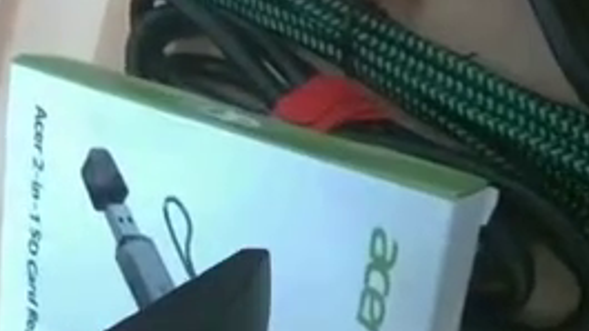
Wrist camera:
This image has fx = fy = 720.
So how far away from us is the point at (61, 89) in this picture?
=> Its depth is about 16.1 centimetres.
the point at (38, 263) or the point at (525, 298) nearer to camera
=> That's the point at (525, 298).
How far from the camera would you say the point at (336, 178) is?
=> 12.0 centimetres from the camera.
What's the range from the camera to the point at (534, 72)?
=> Roughly 15.0 centimetres.
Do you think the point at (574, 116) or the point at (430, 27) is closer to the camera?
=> The point at (574, 116), I think.
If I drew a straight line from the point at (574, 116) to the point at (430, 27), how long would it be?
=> Estimated: 4.1 centimetres.
